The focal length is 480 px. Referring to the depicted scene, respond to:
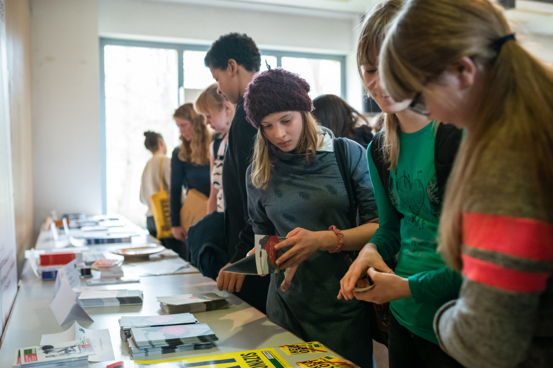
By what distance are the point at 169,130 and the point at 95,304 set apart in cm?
497

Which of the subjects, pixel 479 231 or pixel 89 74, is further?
pixel 89 74

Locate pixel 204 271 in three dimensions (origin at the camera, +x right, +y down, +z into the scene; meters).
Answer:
(-0.32, 0.39, 2.12)

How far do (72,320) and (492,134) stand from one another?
1389 mm

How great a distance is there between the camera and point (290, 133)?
156cm

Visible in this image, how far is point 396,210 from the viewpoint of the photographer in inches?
49.2

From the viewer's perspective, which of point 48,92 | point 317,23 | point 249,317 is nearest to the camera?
point 249,317

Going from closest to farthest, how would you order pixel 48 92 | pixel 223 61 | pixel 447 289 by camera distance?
pixel 447 289 < pixel 223 61 < pixel 48 92

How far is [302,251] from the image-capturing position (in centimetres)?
139

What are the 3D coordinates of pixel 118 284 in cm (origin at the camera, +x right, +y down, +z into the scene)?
(-66, 42, 200)

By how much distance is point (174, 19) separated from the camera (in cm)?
620

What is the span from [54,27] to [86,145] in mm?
1384

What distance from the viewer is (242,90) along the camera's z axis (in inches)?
85.5

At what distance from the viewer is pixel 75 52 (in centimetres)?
554

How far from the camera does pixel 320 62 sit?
7234mm

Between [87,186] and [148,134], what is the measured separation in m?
1.47

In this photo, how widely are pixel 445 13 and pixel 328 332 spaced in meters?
1.12

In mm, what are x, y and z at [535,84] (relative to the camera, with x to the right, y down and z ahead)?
(327, -125, 602)

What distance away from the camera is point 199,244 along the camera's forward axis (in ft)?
6.98

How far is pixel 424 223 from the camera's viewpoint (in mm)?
1078

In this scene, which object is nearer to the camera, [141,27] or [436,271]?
[436,271]

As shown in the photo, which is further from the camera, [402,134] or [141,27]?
[141,27]

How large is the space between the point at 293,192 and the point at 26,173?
362 centimetres
